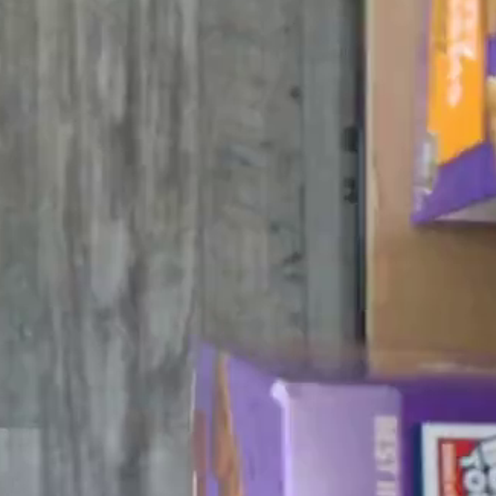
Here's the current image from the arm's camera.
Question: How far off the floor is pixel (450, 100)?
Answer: 120 mm.

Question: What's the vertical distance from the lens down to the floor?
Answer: 422 mm.

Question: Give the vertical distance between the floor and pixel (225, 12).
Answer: 0 mm.

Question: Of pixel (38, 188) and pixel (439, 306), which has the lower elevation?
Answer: Pixel (38, 188).

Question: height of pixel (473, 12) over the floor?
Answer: 142 mm.

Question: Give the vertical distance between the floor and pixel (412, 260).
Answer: 68 mm.

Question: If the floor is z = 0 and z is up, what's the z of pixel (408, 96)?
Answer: 69 mm.

